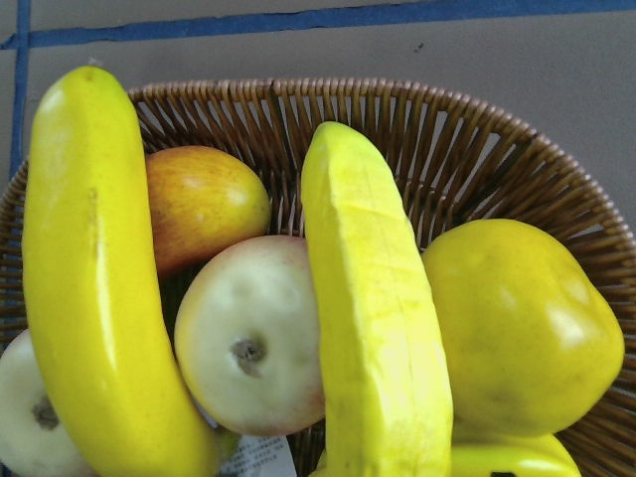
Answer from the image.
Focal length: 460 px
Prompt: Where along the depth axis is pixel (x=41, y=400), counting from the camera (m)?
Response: around 0.185 m

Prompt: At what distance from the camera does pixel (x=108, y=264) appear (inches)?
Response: around 6.0 in

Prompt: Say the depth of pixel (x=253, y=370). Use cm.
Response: around 16.1 cm

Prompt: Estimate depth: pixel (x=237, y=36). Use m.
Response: around 0.247 m

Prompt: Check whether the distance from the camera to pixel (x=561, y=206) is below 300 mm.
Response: yep

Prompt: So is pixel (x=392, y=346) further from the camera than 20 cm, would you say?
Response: nope

